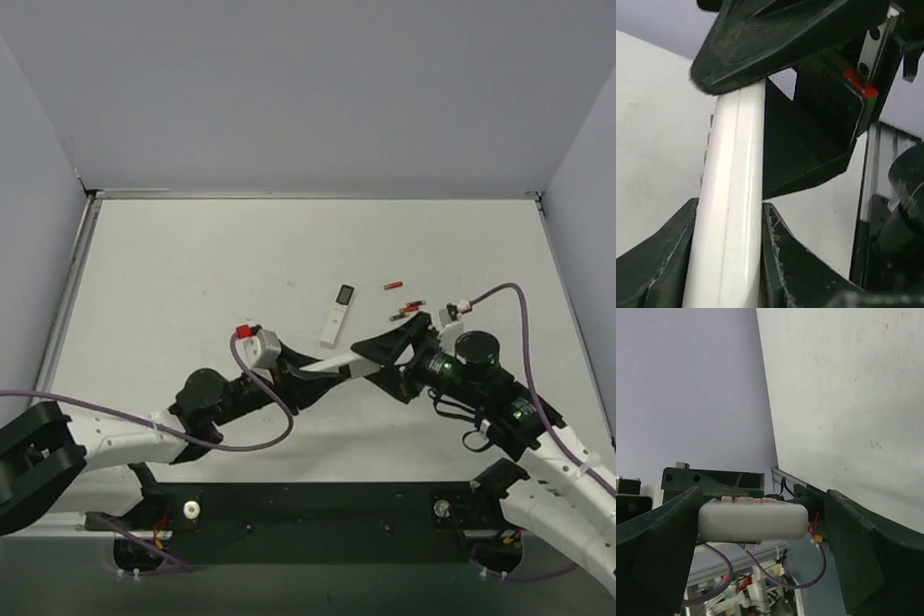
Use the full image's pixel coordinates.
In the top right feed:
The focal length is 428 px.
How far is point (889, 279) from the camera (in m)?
0.43
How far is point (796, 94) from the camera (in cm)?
24.5
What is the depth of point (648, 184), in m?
0.46
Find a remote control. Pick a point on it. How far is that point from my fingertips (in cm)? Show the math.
Where the fingertips would meet: at (730, 210), depth ≈ 14.9 cm
Remote control: at (731, 167), depth ≈ 11.6 cm
Forward = object depth − fingertip depth = 11.6 − 14.9 = -3.3 cm
Right of the fingertips ≈ 0.1 cm
Down from the fingertips ≈ -1.5 cm
Total distance = √(forward² + right² + down²) = √((-3.3)² + 0.1² + (-1.5)²) = 3.6 cm
